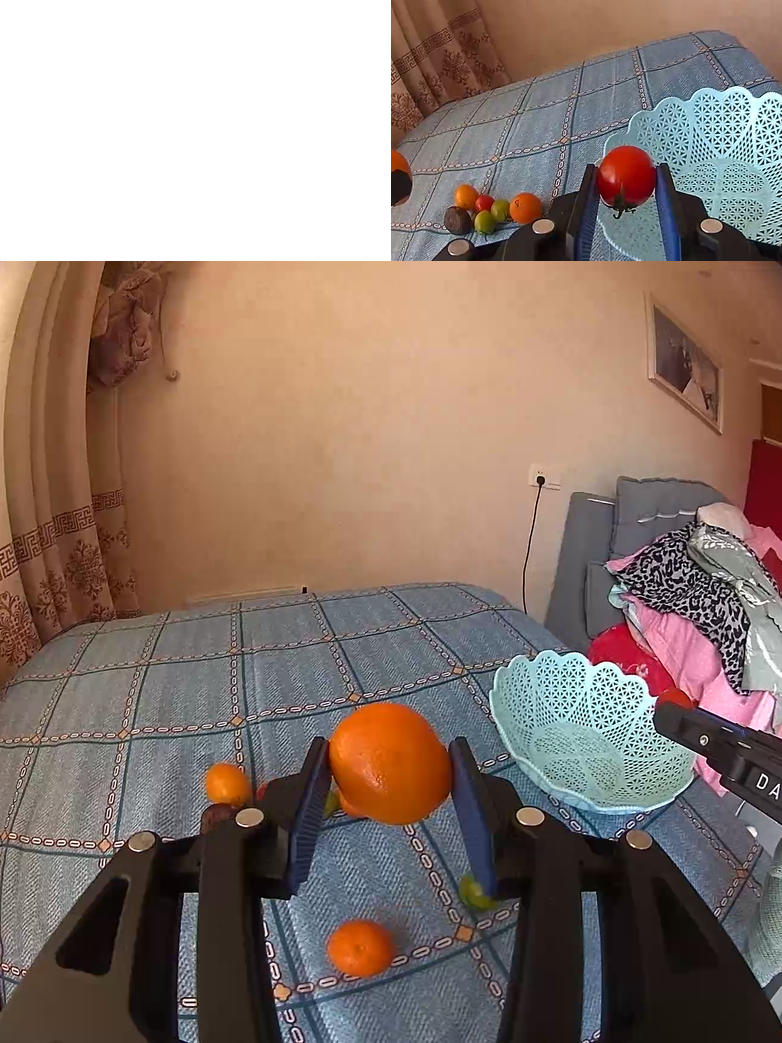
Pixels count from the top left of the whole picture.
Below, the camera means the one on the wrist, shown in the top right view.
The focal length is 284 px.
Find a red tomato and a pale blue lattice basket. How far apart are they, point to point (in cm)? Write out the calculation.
Red tomato: pixel (624, 174), depth: about 11.2 cm
Pale blue lattice basket: pixel (768, 145), depth: about 27.0 cm
Gap in the image plane: about 15.1 cm
Depth gap = 27.0 - 11.2 = 15.8 cm
Distance = sqrt(gap in the image plane^2 + depth gap^2) = sqrt(15.1^2 + 15.8^2) = 21.9 cm
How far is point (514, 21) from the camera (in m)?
1.21
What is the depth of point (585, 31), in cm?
125.6
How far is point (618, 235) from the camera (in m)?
0.20
